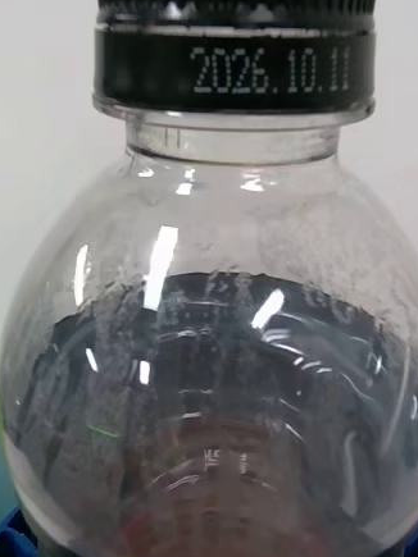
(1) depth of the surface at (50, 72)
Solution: I'd estimate 32.8 cm.
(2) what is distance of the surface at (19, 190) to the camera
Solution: It's 37.4 cm away.
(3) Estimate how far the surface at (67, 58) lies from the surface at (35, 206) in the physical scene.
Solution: 10.6 cm
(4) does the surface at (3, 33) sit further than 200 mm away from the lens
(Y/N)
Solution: Y
